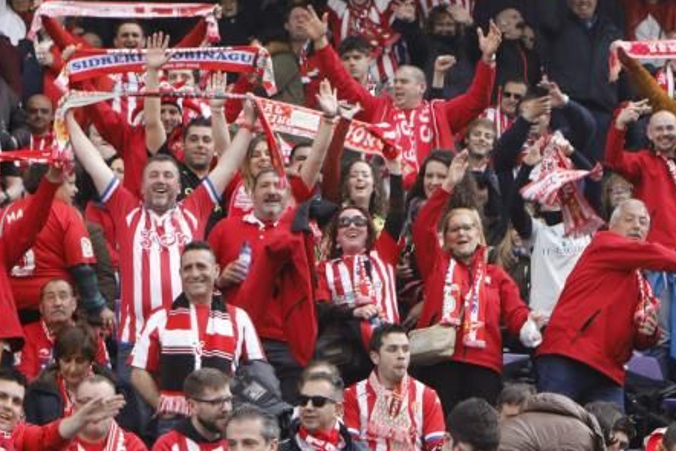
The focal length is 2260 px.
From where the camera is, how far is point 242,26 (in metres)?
20.2

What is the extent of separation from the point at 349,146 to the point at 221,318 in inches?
118

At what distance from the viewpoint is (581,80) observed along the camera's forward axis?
1893cm

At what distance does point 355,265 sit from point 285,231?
0.56m

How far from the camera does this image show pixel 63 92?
47.4ft

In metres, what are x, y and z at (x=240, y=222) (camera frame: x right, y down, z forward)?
(-0.55, -0.02, 12.82)

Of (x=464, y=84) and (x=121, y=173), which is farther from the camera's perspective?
(x=464, y=84)

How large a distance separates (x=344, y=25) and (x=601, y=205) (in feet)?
14.6

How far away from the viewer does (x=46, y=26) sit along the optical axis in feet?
56.1

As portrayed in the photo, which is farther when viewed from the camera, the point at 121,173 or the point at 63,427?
the point at 121,173

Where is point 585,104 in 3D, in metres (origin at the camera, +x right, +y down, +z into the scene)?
(2.05, -1.00, 18.72)

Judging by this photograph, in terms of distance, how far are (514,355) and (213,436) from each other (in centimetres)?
365

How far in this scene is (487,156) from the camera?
48.8ft

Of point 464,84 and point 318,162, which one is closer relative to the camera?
point 318,162

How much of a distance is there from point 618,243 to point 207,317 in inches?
98.9

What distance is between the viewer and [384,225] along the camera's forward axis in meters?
13.7

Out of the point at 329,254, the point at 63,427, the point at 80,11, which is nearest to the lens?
the point at 63,427

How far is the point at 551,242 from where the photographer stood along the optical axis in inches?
565

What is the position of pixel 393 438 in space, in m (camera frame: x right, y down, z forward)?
(0.28, 1.07, 11.40)

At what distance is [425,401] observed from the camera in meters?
11.5

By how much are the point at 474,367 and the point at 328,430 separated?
2027 mm

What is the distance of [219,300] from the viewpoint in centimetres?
1168

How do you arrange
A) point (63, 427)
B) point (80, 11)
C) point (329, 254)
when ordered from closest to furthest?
point (63, 427) < point (329, 254) < point (80, 11)
